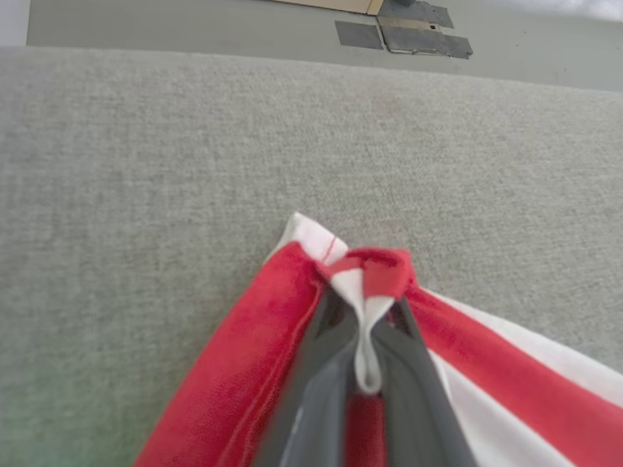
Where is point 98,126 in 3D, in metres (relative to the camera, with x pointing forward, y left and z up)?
(0.096, 0.048, 0.024)

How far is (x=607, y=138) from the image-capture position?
14.5 centimetres

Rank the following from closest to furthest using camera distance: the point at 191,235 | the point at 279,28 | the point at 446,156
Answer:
the point at 191,235 → the point at 446,156 → the point at 279,28

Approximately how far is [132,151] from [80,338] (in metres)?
0.041

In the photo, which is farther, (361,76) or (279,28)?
(279,28)

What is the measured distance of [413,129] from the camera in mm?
120

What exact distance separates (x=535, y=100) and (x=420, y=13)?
658 mm

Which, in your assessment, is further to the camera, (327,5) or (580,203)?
(327,5)

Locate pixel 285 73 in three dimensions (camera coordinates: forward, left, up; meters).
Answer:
(0.119, 0.007, 0.046)

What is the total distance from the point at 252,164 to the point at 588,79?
3.084 ft

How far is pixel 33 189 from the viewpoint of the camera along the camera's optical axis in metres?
0.090

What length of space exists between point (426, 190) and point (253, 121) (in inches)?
1.91

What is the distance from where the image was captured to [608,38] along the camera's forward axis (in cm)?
84.9

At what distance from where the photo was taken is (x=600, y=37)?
2.762 feet

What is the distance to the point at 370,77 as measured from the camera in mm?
129

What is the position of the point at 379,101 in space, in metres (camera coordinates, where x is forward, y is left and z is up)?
(0.123, -0.021, 0.040)

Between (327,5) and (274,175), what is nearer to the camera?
(274,175)

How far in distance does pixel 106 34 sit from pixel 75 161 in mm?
546

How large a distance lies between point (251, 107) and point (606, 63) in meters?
1.009

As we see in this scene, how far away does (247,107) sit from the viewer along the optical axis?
0.355 feet

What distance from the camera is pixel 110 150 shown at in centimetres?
9.3

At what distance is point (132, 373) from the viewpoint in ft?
0.242

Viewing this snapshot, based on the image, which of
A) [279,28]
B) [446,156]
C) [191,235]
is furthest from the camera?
[279,28]
